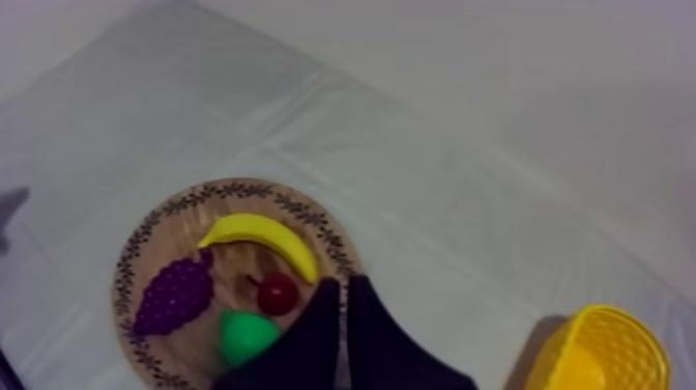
**Question:** how far away is the grapes @ <174, 295> from the surface at <117, 200>
**Answer:** roughly 19.5 cm

**Question:** Of the two, the grapes @ <174, 295> and the board @ <155, 241>, which is closest to the camera?
**Answer:** the grapes

**Question:** Can you measure the surface at <270, 311> to the board @ <155, 241>?
**Answer:** roughly 17.8 cm

**Question:** How far off is the surface at <294, 195> from whoever took this picture?
**Answer:** roughly 52.3 cm

**Question:** What is the distance between the surface at <262, 179> and the surface at <294, 195>, measured point to point?
**Answer:** roughly 5.1 cm

